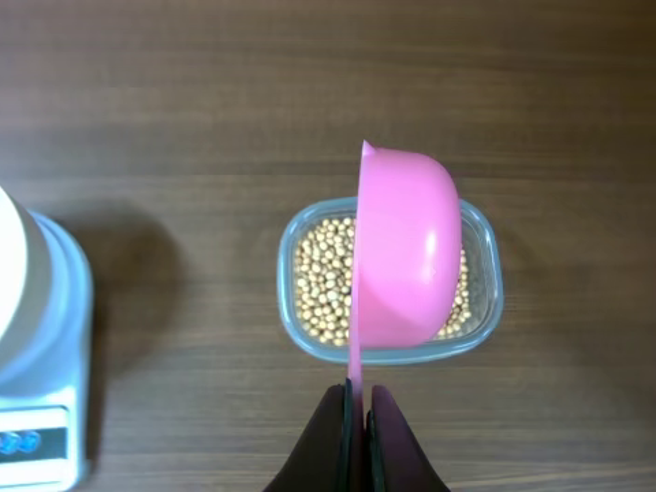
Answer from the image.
1. what is the distance from camera to point [537, 245] minus the distance to the beans @ [323, 279]
I need it in cm. Return JSON.
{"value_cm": 7.1}
2. Less than 22 cm between the lens and point [185, 66]? Return JSON.
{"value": false}
3. Would point [212, 455] be more than 20 cm from the camera in this shot? Return JSON.
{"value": true}
4. Compute the norm of the vector from the beans @ [323, 279] to point [208, 185]. I need it in cm. Return JSON.
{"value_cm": 15.9}
5. I'd like the distance from the camera to point [208, 185]. I need it in cm. Return JSON.
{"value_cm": 41.1}
